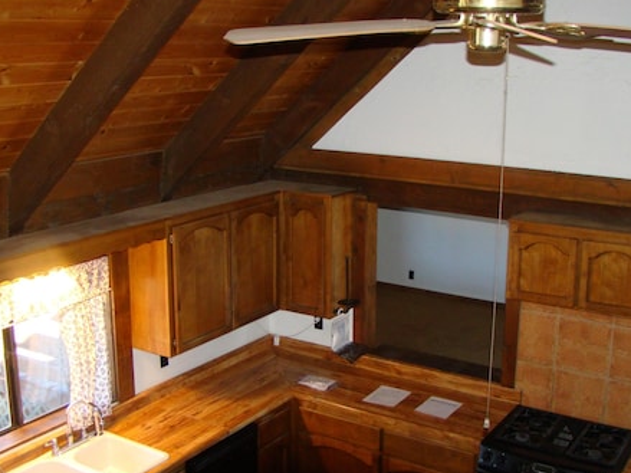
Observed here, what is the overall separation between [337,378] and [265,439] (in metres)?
0.66

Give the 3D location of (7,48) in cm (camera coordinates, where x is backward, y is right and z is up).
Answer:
(-293, -109, 67)

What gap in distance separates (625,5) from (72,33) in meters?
2.60

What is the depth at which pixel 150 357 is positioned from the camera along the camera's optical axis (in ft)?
15.3

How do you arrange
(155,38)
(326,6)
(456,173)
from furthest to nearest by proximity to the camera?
(456,173) > (326,6) > (155,38)

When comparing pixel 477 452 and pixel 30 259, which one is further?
pixel 477 452

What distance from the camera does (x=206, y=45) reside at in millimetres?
3733

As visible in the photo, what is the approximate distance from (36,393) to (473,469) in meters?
2.33

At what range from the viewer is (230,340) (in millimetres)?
5293

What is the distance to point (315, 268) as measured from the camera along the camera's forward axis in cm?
496

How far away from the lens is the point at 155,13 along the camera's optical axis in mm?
3040

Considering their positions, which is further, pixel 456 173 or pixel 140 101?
pixel 456 173

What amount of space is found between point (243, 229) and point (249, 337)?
1038 mm

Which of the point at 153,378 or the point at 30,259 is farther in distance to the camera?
the point at 153,378

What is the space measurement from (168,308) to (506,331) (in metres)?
1.89

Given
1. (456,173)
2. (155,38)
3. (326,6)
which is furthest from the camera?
(456,173)

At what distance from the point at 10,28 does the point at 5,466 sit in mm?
2141

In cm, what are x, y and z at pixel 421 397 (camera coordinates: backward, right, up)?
(-484, 63, -96)

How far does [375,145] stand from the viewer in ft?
16.3

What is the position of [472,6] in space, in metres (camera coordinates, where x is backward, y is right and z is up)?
(-2.05, 0.39, 0.57)

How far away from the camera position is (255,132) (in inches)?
199

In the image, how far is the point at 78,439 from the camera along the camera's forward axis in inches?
166

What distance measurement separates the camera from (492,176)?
4559 millimetres
